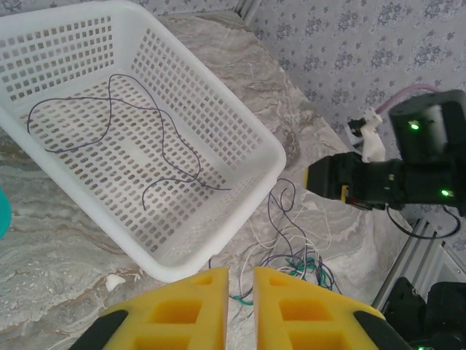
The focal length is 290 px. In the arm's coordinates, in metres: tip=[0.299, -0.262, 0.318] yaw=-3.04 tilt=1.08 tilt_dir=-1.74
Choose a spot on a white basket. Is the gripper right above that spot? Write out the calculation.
White basket: pixel (250, 128)
Where the gripper would land: (124, 336)
Offset right in the image ≈ 0.115 m
Offset up in the image ≈ 0.273 m
Image right, in the arm's axes = (cos(yaw), sin(yaw)) = (cos(-3.04), sin(-3.04)) = (-0.995, -0.101)
Image up, in the arm's axes = (-sin(yaw), cos(yaw)) = (0.101, -0.995)
Move = offset right * image right + offset up * image up = 0.115 * (-0.995, -0.101) + 0.273 * (0.101, -0.995) = (-0.087, -0.283) m
Target = tip + move = (0.299, -0.262) + (-0.087, -0.283) = (0.212, -0.545) m
Distance to move = sqrt((-0.087)^2 + (-0.283)^2) = 0.296 m
Lined up (within 0.02 m)? 0.296 >= 0.02, so no
